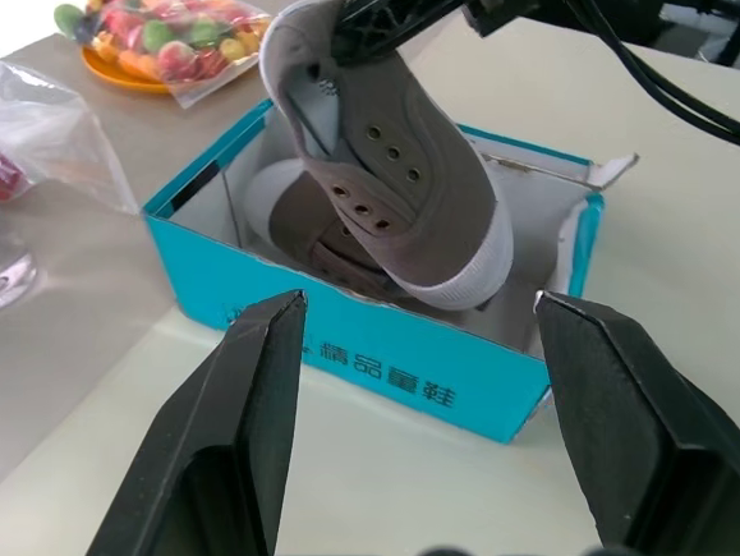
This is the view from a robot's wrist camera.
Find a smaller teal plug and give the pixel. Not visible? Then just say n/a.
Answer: n/a
Locate a shoe with one point. Not visible? Then just say n/a.
Answer: [394, 168]
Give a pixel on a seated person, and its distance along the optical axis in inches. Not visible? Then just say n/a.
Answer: n/a
